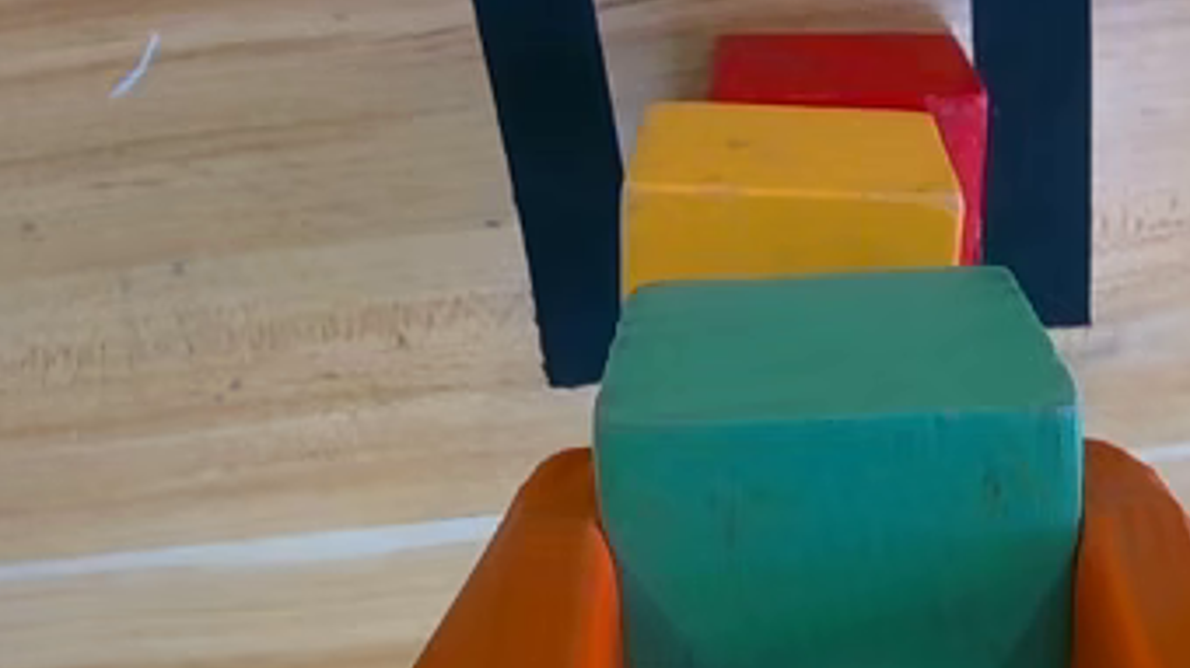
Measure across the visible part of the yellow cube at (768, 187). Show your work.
True size ≈ 4.0 cm
Opposite edges: (624, 199), (952, 172)
Apparent size = sqrt((952 - 624)^2 + (199 - 172)^2) = 329 px
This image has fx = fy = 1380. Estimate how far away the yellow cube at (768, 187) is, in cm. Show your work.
Depth = focal length * true size / apparent size = 1380 * 4.0 / 329 = 16.8 cm
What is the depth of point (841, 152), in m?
0.17
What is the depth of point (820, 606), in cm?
11.6
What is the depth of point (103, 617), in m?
0.29
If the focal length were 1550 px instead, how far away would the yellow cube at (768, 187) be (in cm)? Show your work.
Depth = focal length * true size / apparent size = 1550 * 4.0 / 329 = 18.8 cm
